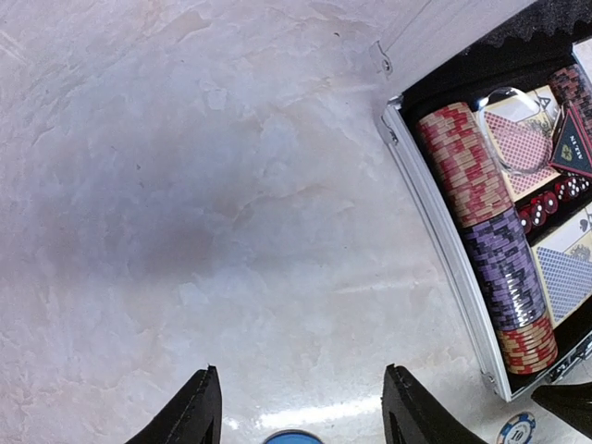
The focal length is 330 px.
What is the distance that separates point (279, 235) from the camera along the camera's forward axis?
0.200 meters

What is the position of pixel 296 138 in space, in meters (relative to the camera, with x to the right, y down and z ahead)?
(0.000, -0.054, 0.206)

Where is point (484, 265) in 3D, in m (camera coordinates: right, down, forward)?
(0.108, 0.024, 0.166)

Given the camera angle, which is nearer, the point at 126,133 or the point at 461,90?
the point at 461,90

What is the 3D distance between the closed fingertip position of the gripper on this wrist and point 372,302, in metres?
0.112

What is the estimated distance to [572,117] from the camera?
0.175 metres

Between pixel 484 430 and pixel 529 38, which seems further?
pixel 484 430

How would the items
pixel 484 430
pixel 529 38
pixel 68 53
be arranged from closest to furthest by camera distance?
pixel 529 38
pixel 484 430
pixel 68 53

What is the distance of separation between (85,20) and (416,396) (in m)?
0.354

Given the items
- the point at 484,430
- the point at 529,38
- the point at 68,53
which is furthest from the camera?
the point at 68,53

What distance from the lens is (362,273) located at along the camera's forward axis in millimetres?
198

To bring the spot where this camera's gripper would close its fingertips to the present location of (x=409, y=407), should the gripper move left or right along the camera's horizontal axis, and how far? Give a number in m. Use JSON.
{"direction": "right", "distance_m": 0.027}

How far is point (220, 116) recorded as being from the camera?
0.681 ft

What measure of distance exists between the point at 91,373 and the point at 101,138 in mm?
174

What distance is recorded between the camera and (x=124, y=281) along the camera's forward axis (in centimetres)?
19.7

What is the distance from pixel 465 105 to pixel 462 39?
8.4 cm

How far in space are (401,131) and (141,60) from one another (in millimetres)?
198

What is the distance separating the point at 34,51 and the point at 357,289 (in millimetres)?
360

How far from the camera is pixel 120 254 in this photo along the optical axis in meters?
0.198

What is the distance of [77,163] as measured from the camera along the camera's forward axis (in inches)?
8.04

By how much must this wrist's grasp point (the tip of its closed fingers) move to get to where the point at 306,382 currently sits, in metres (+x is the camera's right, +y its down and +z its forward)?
(0.005, 0.051, 0.097)

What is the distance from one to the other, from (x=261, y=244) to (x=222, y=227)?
2.7 centimetres

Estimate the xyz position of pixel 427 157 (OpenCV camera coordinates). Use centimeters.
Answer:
(7.8, -3.9, 18.1)

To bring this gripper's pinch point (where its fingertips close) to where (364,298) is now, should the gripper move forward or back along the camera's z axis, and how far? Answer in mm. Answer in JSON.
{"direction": "forward", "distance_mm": 103}

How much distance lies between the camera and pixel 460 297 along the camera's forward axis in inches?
7.45

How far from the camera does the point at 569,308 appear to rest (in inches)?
6.75
